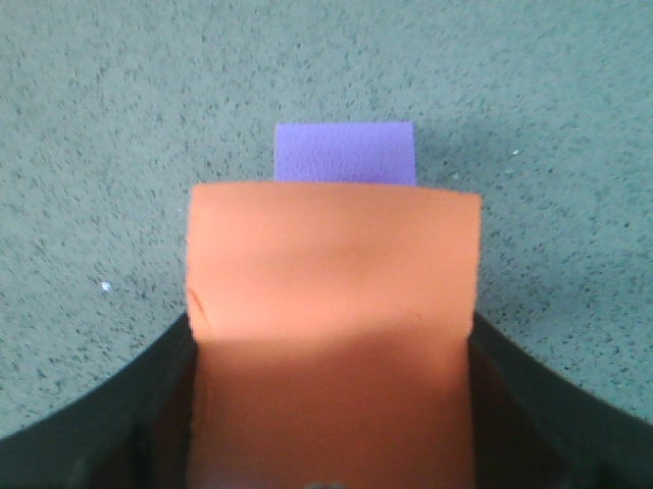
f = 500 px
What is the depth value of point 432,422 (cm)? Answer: Around 9.7 cm.
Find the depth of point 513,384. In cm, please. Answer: Approximately 8.2 cm.
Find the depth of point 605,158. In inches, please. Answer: It's 10.6 in away.
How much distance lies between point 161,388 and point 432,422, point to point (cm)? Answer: That's roughly 5.1 cm.
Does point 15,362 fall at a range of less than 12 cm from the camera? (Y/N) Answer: N
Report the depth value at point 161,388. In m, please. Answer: 0.081 m, roughly.
